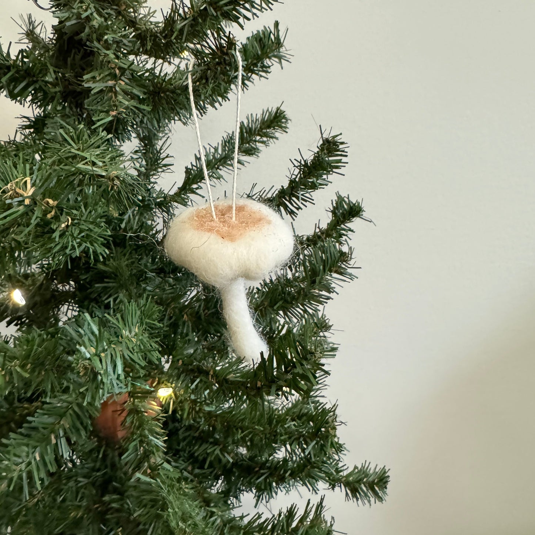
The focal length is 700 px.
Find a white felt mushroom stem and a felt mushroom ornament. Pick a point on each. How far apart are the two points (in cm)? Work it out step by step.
White felt mushroom stem: pixel (240, 321), depth ≈ 31.4 cm
Felt mushroom ornament: pixel (231, 248), depth ≈ 29.5 cm
Offset in the image plane ≈ 3.3 cm
Depth offset = 31.4 - 29.5 = 1.9 cm
Straight-line distance = √(offset in the image plane² + depth offset²) = √(3.3² + 1.9²) = 3.8 cm
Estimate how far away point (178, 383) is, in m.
0.30
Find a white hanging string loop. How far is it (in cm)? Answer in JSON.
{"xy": [235, 143], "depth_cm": 33.3}
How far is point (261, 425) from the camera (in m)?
0.30
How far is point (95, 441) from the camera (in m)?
0.32
